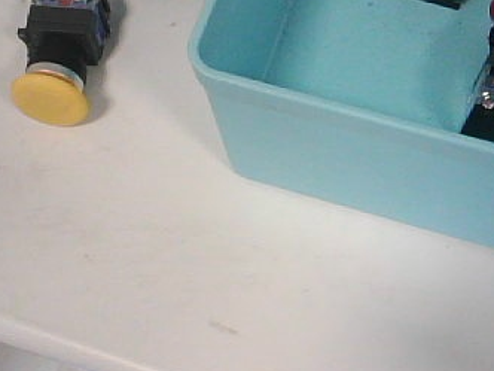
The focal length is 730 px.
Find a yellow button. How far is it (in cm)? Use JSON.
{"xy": [46, 97], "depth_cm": 36.9}
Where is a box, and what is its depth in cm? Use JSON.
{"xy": [338, 79], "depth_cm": 39.4}
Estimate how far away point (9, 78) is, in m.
0.40
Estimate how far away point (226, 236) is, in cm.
37.0
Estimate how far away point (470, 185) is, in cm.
30.5
